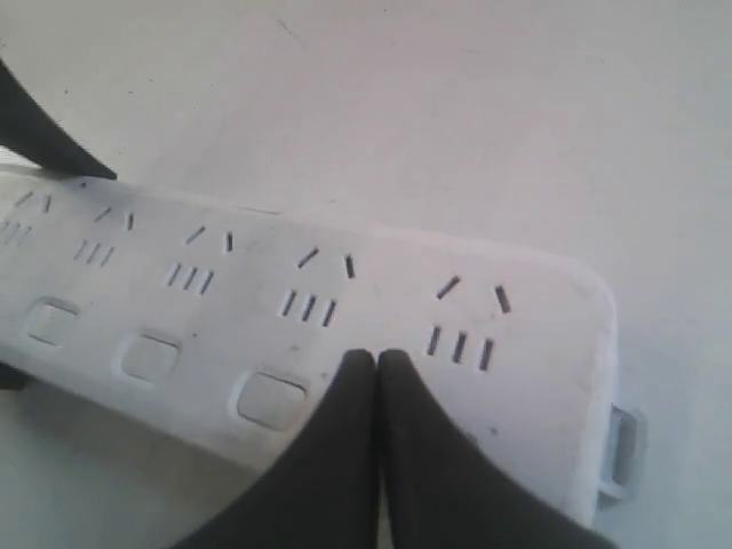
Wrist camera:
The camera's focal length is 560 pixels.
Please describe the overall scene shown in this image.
A long white strip with rounded corners and repeated groups of dark slots lies diagonally across a plain, pale surface. Dark gripper fingers reach in from the bottom centre, and another dark, pointed object touches the strip near the left edge. The image is slightly blurred and its colours are muted.
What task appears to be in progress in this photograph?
Handling a power strip
Taking depth into account, what's the distance between the surface at (555, 89) and the power strip located at (344, 299) (cm)?
12.3 cm
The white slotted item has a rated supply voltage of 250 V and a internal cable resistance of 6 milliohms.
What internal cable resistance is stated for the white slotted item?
6 milliohms
Tell me the distance between the camera and the surface at (699, 507). Answer in cm.
12.7 cm
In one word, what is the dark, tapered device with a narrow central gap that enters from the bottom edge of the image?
Gripper
Which of the surface at (426, 174) and the surface at (262, 264) is the camera farther from?
the surface at (426, 174)
Taking 20 cm as the threshold, is the power strip located at (344, 299) beyond it from the camera?
no
